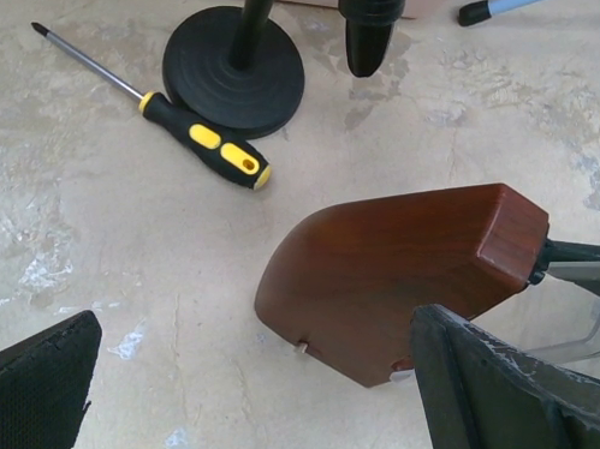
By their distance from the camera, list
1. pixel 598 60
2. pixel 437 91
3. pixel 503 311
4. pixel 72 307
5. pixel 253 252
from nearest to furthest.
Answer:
pixel 72 307
pixel 253 252
pixel 503 311
pixel 437 91
pixel 598 60

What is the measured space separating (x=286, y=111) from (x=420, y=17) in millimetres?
169

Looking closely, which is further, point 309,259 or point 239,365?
point 239,365

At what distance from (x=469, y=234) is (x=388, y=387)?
208 millimetres

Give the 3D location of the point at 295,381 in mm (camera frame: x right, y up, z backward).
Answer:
(-4, -109, -357)

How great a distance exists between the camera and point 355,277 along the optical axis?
247mm

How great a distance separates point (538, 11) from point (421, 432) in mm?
422

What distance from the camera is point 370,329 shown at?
0.913ft

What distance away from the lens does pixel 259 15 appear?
0.33m

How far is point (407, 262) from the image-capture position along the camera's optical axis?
0.731 ft

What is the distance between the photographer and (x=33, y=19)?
36.8 centimetres

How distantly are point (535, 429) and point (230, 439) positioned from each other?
11.40 inches

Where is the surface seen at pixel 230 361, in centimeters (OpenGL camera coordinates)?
(-4.7, -9.3, -34.7)

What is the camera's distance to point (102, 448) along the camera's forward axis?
312 millimetres

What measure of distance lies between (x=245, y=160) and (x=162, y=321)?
0.12m

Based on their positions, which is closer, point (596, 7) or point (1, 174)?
point (1, 174)

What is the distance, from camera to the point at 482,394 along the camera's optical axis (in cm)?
9.9

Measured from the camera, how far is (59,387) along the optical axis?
0.12 metres

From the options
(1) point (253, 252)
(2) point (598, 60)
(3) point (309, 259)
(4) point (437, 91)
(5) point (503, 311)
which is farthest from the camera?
(2) point (598, 60)

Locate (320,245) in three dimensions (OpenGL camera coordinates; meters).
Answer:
(0.010, -0.011, -0.265)

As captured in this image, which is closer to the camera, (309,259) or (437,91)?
(309,259)

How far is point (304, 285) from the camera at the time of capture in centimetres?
28.0

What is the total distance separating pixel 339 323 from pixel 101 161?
20.0 centimetres
